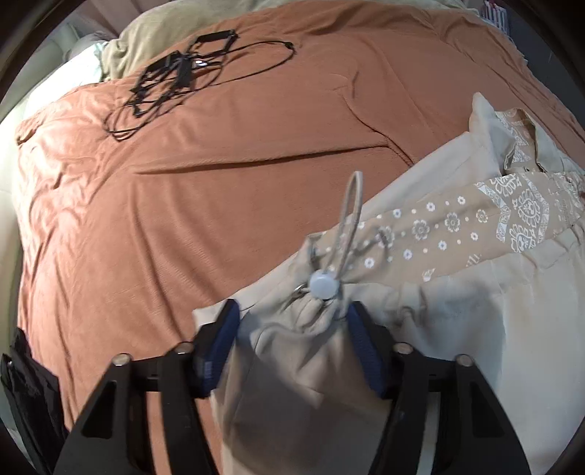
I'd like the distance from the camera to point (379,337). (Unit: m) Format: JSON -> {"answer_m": 0.079}
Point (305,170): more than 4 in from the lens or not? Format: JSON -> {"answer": true}
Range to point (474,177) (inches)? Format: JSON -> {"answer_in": 4.5}
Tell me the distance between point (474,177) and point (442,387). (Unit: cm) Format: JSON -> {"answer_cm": 13.9}
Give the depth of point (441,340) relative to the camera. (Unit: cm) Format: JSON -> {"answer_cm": 9.5}
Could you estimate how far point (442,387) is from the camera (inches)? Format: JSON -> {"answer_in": 2.2}
